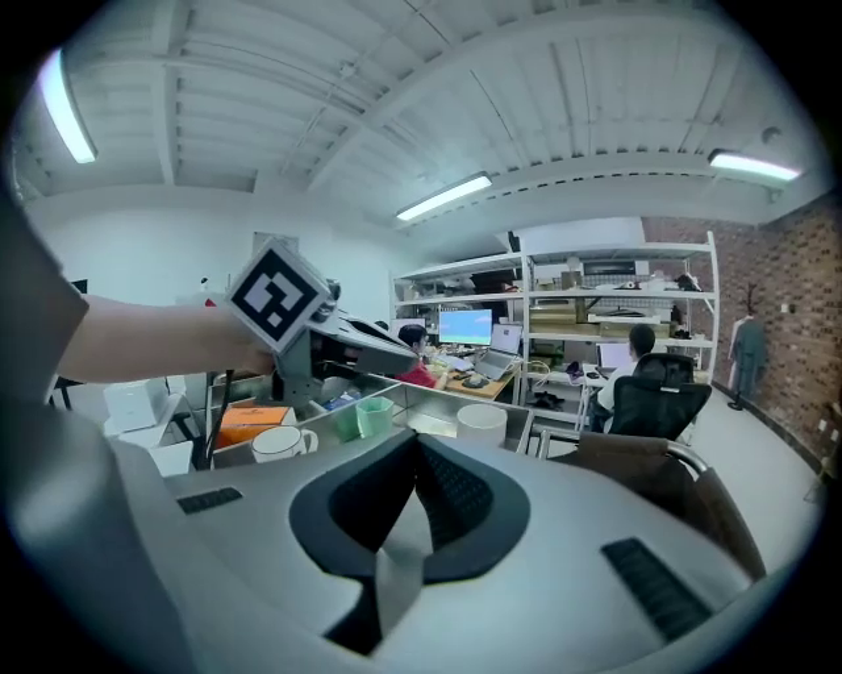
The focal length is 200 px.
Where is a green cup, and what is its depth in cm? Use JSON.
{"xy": [374, 416], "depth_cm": 34.4}
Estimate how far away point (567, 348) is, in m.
2.596
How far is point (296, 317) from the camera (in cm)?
13.5
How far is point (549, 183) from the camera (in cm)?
186.4
